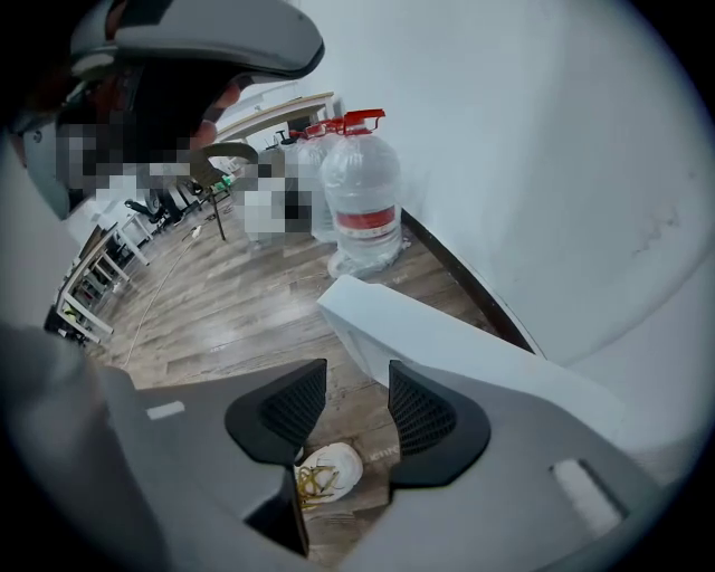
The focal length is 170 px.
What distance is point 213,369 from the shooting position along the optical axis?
47.1 centimetres

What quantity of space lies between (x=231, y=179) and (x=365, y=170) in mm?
1000

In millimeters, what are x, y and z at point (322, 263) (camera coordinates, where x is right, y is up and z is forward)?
(-164, 75, 737)

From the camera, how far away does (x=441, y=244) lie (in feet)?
1.942

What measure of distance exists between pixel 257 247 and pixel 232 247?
258 millimetres

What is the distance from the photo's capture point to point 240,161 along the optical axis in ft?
2.989

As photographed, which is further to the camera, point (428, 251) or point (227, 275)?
point (227, 275)

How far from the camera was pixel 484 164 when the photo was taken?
0.307m

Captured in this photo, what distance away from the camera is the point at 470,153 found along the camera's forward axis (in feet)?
1.069

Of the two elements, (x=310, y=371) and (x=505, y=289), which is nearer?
(x=310, y=371)

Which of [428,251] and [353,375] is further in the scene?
[428,251]

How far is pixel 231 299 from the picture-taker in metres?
0.679

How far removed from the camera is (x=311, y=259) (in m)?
0.763

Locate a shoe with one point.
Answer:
(330,470)

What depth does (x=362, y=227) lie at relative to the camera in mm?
523

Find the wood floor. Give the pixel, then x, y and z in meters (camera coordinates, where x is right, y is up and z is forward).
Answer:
(223, 302), at (-0.646, -0.106, 0.678)

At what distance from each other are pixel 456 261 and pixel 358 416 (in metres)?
0.562

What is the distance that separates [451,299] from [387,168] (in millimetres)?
460

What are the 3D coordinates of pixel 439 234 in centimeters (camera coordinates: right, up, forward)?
(30.3, 17.4, 59.1)
